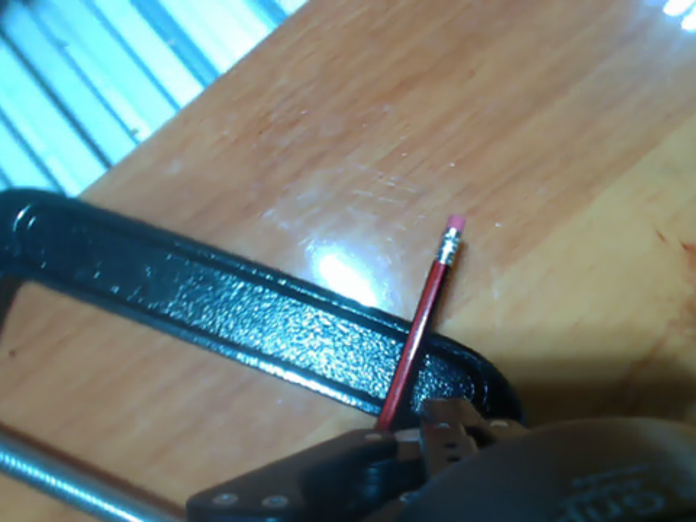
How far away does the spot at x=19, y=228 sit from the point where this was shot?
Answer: 32 centimetres.
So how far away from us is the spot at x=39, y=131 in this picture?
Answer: 34 centimetres.
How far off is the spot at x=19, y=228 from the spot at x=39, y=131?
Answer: 6 centimetres.
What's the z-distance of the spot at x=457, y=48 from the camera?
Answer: 32 centimetres.
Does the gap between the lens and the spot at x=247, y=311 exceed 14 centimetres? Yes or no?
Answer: Yes.
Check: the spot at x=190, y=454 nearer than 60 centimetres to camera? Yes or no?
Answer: Yes.
